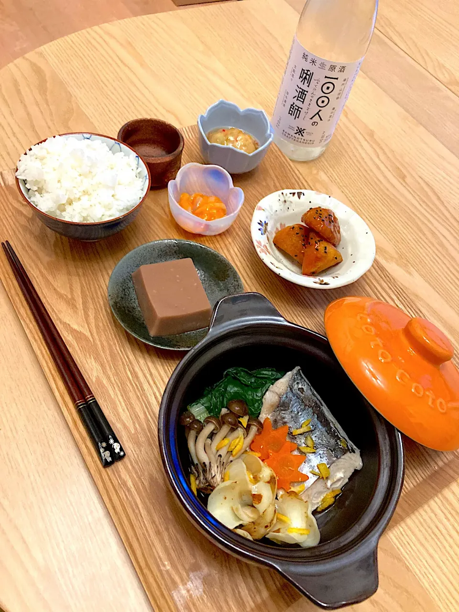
[request] How wide is the green ceramic plate, so I know how far to open the claw in cm?
[reply] 11.1 cm
[request] Ignore everything else; how wide is the bowl of white rice at 83,183 in cm?
[reply] 11.3 cm
[request] How long is the steamed fish fillet at 320,433 physically in cm?
[reply] 9.5 cm
[request] I'm about to grab the white oval dish. How wide is it in cm?
[reply] 11.7 cm
[request] Say the depth of the bowl of white rice at 83,183. Measure in cm.
[reply] 55.2 cm
